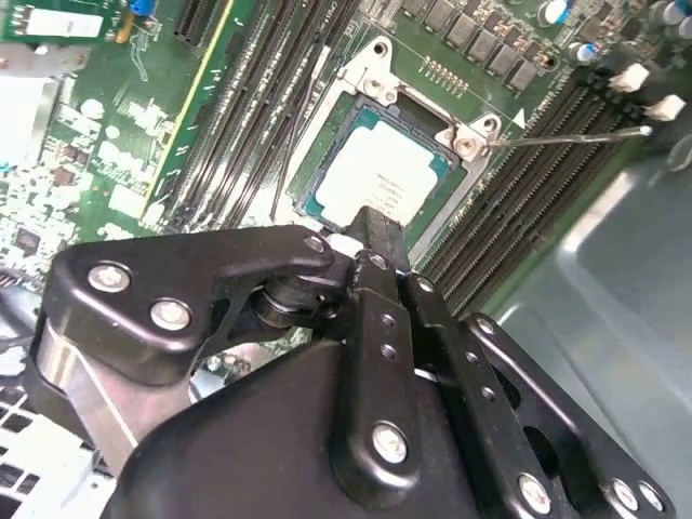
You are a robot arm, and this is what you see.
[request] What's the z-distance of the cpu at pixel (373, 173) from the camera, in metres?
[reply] 0.186
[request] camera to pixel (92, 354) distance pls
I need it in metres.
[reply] 0.066
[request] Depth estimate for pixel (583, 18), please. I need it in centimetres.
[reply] 16.6
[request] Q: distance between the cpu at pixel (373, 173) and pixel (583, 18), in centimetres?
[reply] 10.1
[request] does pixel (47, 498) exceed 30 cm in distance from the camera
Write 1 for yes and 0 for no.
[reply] 0
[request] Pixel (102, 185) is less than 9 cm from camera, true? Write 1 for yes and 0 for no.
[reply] 0
